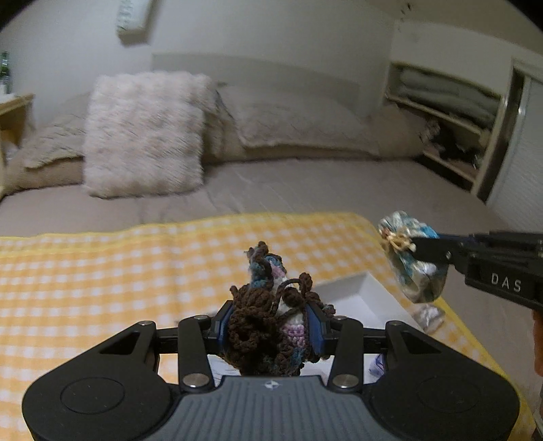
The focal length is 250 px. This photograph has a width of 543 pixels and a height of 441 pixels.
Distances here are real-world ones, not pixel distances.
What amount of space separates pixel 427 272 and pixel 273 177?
664mm

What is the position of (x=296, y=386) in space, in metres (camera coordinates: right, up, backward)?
(0.007, -0.036, -0.059)

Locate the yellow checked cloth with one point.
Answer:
(118,271)

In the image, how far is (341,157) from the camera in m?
1.025

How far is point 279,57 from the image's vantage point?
0.972 meters

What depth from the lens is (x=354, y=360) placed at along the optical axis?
2.76 inches

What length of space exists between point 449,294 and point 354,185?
50.6 cm

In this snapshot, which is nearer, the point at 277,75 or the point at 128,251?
the point at 128,251

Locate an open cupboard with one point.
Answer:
[451, 118]

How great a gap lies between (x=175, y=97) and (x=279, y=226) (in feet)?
1.465

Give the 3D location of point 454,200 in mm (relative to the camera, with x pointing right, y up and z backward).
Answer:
(842, 218, -920)

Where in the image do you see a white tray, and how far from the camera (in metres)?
(359, 298), 0.421 metres

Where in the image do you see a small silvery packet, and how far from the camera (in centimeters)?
[429,315], 37.6 centimeters

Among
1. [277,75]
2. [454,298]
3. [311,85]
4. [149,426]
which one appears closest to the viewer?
[149,426]

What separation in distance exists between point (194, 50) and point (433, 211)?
116.6 cm

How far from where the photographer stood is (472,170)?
1.014 m

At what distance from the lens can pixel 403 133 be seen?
1.168m

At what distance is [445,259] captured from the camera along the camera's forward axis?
0.182 metres

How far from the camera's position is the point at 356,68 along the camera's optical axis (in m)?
1.154

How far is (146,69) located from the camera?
76.4 cm

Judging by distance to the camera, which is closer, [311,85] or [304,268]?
[304,268]
